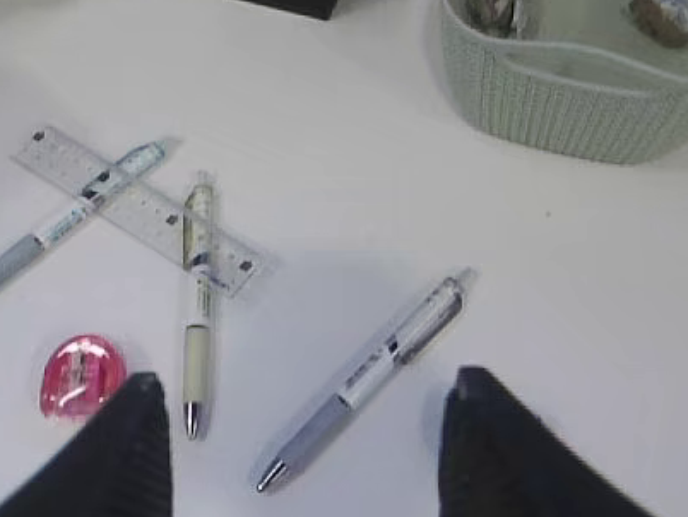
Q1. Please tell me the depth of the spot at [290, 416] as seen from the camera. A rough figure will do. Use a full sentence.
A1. Measured from the camera, the spot at [290, 416] is 401 mm away.

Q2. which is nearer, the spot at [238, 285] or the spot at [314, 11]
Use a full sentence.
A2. The nearer to the camera, of the spot at [238, 285] and the spot at [314, 11], is the spot at [238, 285].

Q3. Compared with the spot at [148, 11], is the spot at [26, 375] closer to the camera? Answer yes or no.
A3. Yes.

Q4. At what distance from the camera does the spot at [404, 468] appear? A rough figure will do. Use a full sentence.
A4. Relative to the camera, the spot at [404, 468] sits at a depth of 389 mm.

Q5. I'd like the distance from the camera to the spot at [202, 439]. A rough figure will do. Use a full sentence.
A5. In this image, the depth of the spot at [202, 439] is roughly 398 mm.

